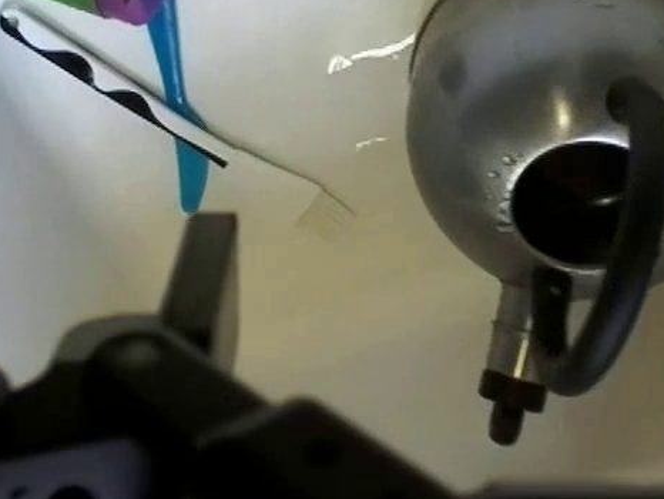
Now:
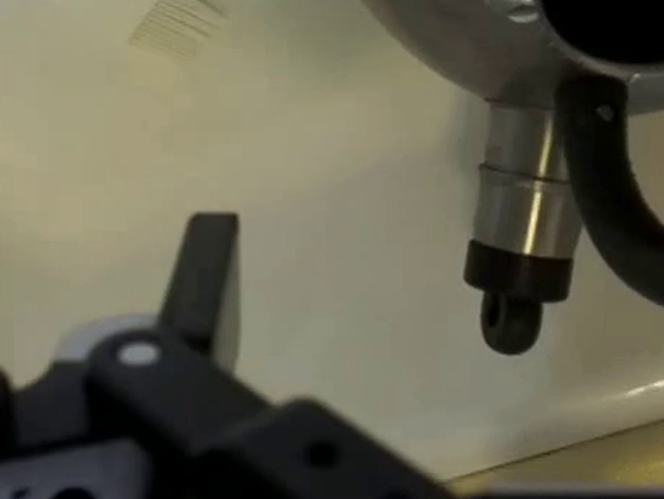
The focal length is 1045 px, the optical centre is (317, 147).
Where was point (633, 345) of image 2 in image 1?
[596, 460]
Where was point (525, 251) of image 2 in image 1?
[515, 376]
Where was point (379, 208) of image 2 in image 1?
[448, 357]
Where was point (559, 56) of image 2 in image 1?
[529, 254]
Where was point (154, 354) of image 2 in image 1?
on the gripper
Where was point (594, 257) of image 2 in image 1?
[582, 401]
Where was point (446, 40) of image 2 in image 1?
[469, 238]
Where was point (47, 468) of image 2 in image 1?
on the gripper
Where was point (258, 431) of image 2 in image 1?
on the gripper
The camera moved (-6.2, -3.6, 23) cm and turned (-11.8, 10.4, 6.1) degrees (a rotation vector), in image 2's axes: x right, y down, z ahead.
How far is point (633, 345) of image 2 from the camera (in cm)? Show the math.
Match in image 1: (596, 460)
Lens distortion: small
Corrected for the turn = (596, 460) rotated by (11.8, -10.4, -6.1) degrees = (412, 211)
Shift in x = 412 − 633 = -221 px
Pixels from centre = 412 − 317 = 95 px
Depth = (focal length × move right − pixels from centre × move ahead) ÷ shift = (1045 × (-6.2) − 95 × 23) ÷ (-221) = (-6479 − 2185) ÷ (-221) = -8664 ÷ (-221) = 39.2 cm
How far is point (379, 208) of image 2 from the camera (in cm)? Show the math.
Match in image 1: (448, 357)
Lens distortion: small
Corrected for the turn = (448, 357) rotated by (11.8, -10.4, -6.1) degrees = (266, 133)
Shift in x = 266 − 379 = -113 px
Pixels from centre = 266 − 317 = -51 px
Depth = (focal length × move right − pixels from centre × move ahead) ÷ shift = (1045 × (-6.2) − (-51) × 23) ÷ (-113) = (-6479 − (-1173)) ÷ (-113) = -5306 ÷ (-113) = 47.0 cm
